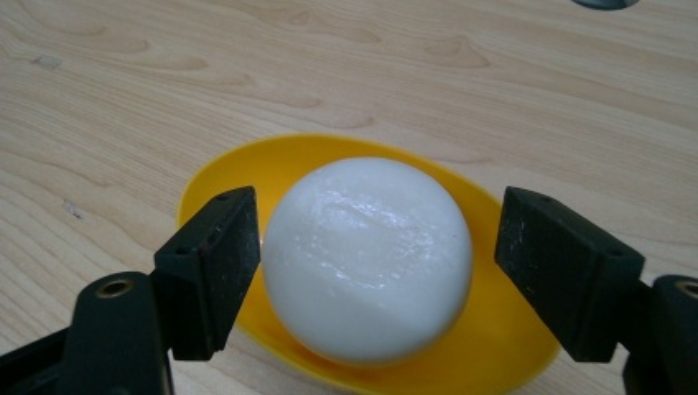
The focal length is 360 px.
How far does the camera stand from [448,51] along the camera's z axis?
0.704 feet

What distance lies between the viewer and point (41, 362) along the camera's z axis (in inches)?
2.33

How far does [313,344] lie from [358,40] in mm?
189

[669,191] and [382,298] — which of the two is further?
[669,191]

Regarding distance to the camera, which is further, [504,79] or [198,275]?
[504,79]

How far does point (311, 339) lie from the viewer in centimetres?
10.0

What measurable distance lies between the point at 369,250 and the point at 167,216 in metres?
0.13

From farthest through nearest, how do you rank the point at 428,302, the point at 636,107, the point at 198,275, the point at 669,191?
1. the point at 636,107
2. the point at 669,191
3. the point at 428,302
4. the point at 198,275

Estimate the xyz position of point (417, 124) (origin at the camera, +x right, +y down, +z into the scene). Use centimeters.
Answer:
(3.8, -4.0, 19.6)

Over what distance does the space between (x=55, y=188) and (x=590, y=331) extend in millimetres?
252

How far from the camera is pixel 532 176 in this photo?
0.18m

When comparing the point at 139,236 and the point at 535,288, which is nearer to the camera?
the point at 535,288

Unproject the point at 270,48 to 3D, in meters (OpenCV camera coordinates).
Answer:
(-0.050, -0.096, 0.230)

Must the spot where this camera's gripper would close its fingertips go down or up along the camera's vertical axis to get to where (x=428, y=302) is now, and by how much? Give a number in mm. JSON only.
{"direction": "down", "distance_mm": 22}

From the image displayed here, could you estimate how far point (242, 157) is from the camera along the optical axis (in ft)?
0.44

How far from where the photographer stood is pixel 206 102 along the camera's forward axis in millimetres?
216

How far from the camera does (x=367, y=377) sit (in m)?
0.11

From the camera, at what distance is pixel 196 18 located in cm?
24.8

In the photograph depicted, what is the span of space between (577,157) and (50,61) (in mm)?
335

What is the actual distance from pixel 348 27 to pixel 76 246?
0.20 m

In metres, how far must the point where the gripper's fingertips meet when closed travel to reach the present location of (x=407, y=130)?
0.10

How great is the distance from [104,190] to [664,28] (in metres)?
0.33

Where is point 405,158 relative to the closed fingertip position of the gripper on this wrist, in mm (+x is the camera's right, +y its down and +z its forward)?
(12, -20, 16)

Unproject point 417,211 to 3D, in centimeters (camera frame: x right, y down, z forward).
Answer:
(2.1, 0.4, 10.8)

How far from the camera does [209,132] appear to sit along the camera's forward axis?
0.21m

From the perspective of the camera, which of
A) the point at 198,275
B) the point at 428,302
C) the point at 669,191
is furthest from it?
the point at 669,191

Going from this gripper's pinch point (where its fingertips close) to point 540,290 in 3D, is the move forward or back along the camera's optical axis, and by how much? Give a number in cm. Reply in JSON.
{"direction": "back", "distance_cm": 3.2}
